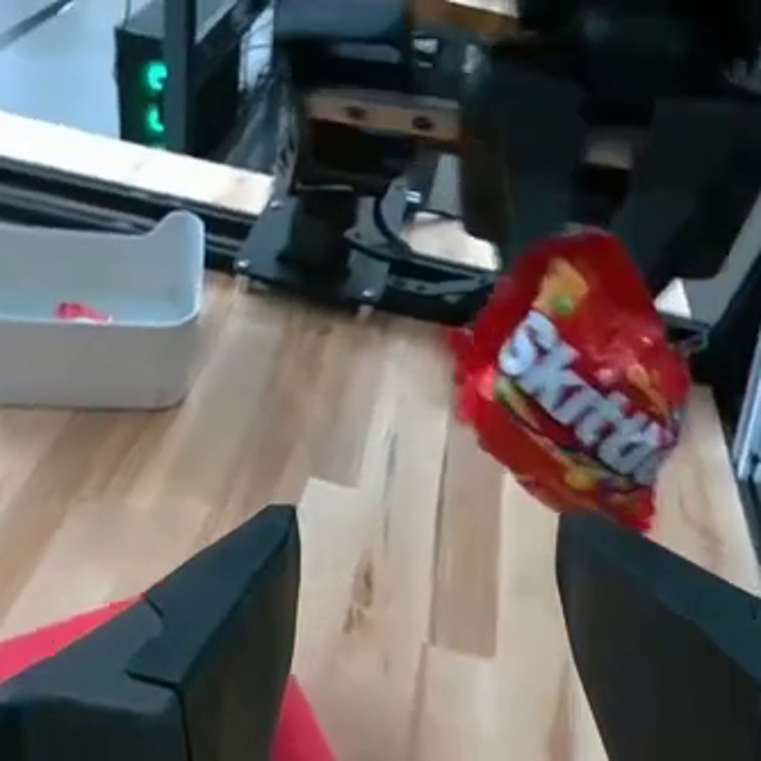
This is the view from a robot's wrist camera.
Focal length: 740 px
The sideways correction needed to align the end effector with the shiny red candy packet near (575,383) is 2.9 centimeters right.
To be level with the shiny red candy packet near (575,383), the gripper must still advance 3.8 centimeters.
